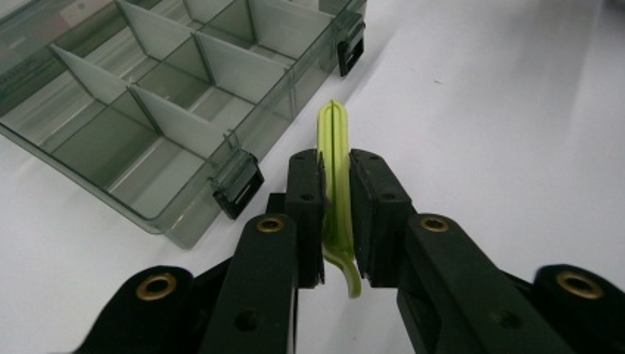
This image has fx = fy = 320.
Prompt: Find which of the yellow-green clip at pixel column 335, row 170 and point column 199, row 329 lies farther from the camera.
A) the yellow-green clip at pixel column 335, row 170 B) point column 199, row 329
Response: A)

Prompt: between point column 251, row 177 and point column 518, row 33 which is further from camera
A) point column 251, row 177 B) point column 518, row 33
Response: B)

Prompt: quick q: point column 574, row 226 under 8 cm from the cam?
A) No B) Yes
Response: A)

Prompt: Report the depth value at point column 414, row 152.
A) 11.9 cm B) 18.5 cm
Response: B)

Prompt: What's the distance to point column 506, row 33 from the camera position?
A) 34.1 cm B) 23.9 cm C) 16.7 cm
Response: B)

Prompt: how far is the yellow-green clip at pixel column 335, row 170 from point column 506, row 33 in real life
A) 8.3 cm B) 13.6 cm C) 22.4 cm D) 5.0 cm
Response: C)

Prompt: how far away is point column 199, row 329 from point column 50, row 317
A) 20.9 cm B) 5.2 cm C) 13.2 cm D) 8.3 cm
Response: C)

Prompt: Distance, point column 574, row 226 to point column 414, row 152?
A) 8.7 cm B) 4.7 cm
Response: A)

